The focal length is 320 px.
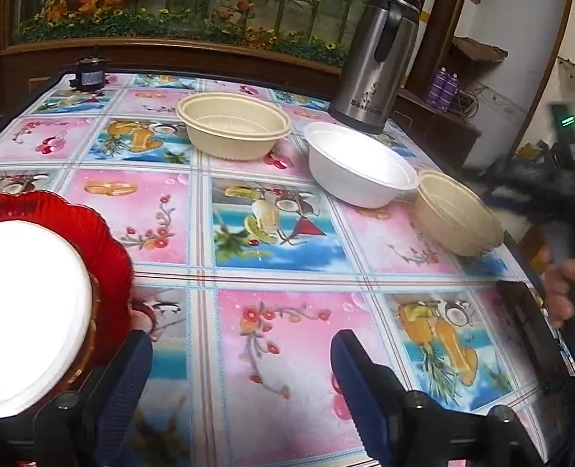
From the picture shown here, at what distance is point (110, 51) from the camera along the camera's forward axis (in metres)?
0.996

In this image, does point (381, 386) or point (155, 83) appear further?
point (155, 83)

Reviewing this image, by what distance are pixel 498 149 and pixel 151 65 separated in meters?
1.748

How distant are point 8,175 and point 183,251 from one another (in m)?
0.232

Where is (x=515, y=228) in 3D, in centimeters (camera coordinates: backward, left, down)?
(-125.8, -109.8, -3.8)

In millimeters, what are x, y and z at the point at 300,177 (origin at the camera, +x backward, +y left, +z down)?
(-391, -16, -68)

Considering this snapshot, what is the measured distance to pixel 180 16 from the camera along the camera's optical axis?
107.0 centimetres

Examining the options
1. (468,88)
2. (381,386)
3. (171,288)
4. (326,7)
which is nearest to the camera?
(381,386)

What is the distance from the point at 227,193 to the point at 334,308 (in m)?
0.158

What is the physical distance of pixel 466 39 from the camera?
136.9 cm

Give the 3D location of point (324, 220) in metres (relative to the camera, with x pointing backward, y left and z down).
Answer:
(-0.335, -0.038, -0.013)

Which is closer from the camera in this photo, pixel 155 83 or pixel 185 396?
pixel 185 396

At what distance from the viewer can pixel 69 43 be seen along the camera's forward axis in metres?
0.901

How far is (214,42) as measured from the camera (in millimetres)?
1161

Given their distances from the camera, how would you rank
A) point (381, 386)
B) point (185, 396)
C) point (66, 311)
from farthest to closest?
point (185, 396) > point (66, 311) > point (381, 386)

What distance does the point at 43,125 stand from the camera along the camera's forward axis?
0.342 metres

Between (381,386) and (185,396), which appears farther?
(185,396)

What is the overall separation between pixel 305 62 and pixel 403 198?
42.85 inches

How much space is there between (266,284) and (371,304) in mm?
92

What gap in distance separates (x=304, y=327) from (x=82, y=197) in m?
0.232

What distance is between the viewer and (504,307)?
325 mm

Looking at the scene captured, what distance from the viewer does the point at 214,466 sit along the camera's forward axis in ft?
0.437

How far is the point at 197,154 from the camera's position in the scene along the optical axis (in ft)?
1.218
